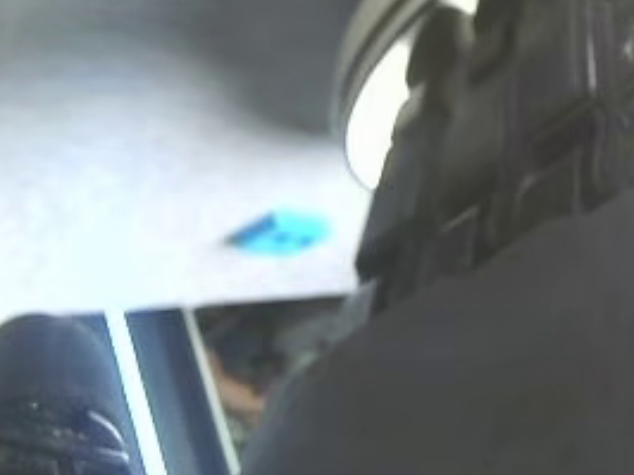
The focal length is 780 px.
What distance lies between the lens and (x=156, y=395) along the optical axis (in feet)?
2.153

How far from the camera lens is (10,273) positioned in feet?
0.995

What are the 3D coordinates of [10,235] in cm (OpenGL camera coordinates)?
(-9.9, 0.2, -27.6)

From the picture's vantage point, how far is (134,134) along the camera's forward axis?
24.2 centimetres

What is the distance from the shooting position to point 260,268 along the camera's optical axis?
41.6 centimetres

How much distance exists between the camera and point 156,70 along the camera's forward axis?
0.701 feet

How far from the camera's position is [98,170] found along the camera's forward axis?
255mm

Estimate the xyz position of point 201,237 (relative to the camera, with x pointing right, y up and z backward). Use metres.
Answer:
(-0.048, 0.001, -0.345)

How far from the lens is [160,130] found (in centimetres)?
24.6

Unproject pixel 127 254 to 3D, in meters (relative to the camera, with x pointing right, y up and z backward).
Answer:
(-0.074, -0.006, -0.330)

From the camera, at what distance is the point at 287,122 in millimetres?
271

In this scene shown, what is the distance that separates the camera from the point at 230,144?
0.888 ft
